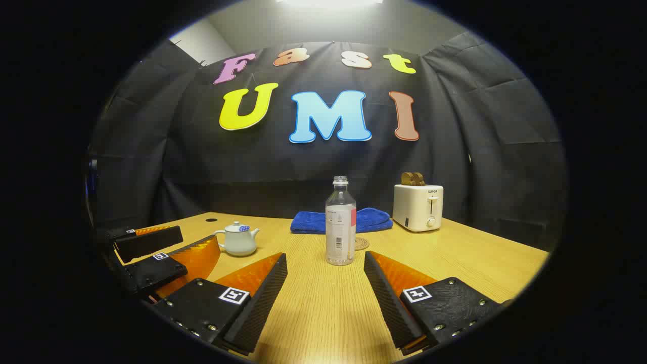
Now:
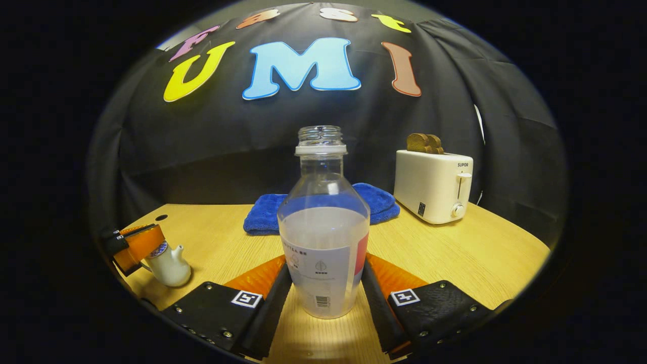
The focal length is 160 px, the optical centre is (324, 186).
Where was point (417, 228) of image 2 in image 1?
[404, 234]
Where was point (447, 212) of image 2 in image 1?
[423, 223]
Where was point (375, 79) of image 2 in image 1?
[382, 129]
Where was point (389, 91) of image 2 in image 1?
[393, 138]
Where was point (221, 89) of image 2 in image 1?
[270, 128]
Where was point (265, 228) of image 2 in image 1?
[306, 228]
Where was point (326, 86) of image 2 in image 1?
[348, 138]
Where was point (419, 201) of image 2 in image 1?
[405, 217]
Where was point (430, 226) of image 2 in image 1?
[413, 233]
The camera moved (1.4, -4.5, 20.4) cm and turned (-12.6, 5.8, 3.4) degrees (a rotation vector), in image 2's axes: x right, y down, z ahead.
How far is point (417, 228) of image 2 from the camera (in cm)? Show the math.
Match in image 1: (404, 234)
Lens distortion: too large to triangulate
Depth by eye ≈ 28.1 cm
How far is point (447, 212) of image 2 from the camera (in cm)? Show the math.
Match in image 1: (423, 223)
Lens distortion: too large to triangulate
Depth by eye ≈ 25.3 cm
